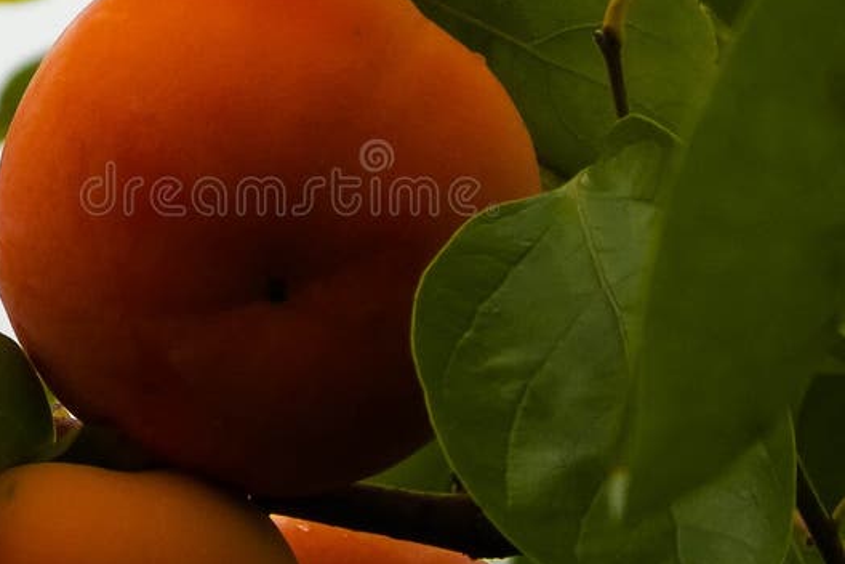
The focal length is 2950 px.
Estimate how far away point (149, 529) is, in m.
0.385
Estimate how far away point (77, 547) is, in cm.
38.0
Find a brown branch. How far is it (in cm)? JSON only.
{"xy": [402, 518], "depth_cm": 42.3}
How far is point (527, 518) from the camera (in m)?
0.356
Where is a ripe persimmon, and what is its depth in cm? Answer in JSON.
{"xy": [245, 210], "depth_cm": 38.8}
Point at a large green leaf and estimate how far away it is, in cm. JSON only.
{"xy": [573, 393], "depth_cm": 36.1}
